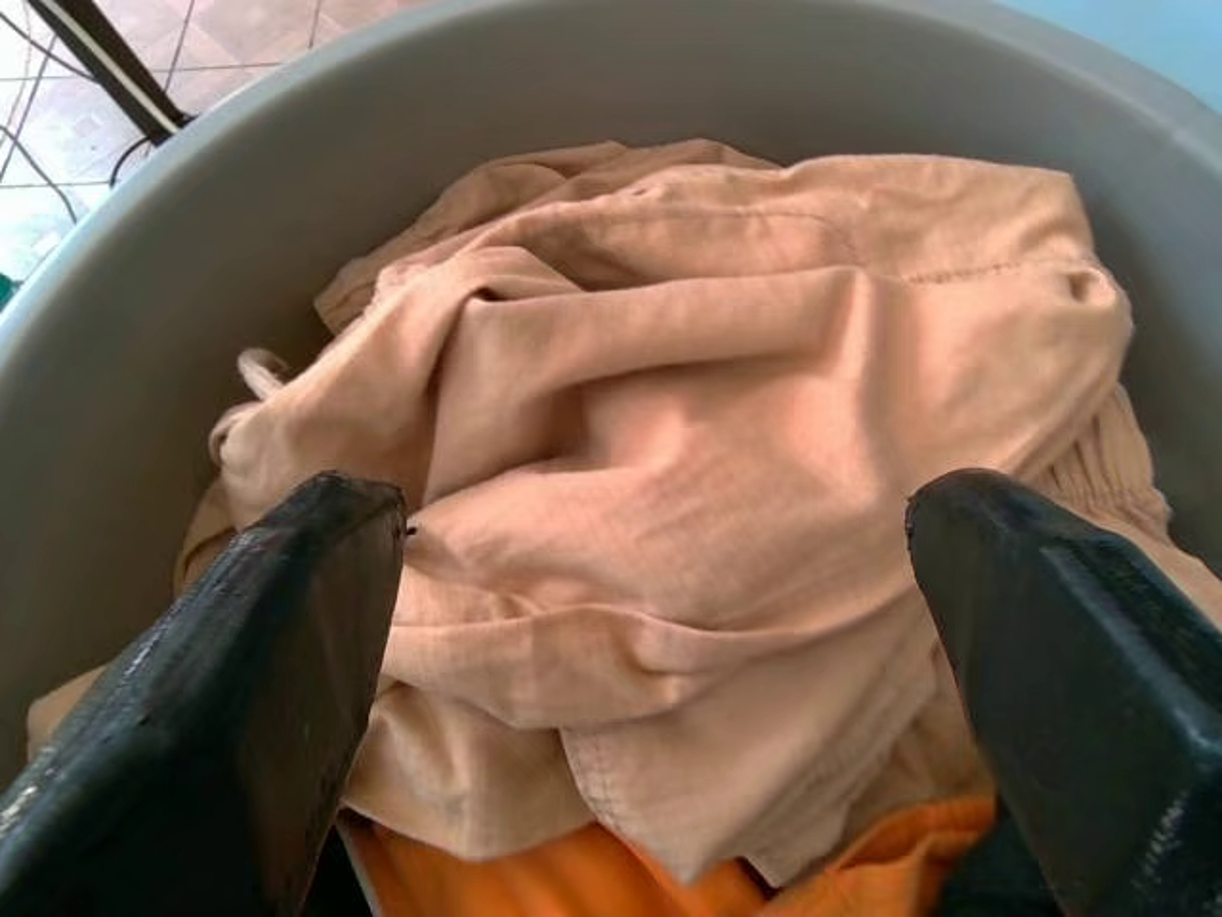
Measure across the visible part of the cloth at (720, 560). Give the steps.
Actual size ~ 19.9 cm
Edge pixels: (514, 159), (859, 830)
Size in the image = sqrt((859 - 514)**2 + (830 - 159)**2) = 754 px
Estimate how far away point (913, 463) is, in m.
0.147
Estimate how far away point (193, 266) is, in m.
0.200
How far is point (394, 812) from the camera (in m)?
0.158
